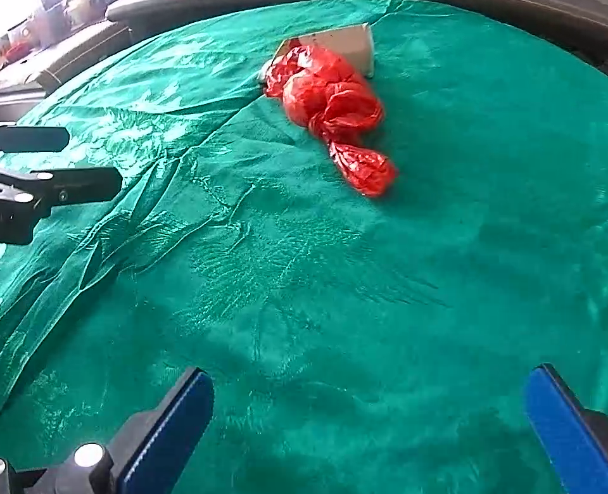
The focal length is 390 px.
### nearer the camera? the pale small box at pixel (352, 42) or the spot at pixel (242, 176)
The spot at pixel (242, 176)

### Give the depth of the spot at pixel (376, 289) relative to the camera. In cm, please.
14.5 centimetres

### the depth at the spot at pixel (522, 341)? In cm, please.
12.1 centimetres

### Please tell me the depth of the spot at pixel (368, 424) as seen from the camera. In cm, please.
11.2 centimetres

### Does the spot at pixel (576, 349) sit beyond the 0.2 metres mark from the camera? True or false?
False

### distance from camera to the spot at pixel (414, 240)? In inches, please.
6.2 inches

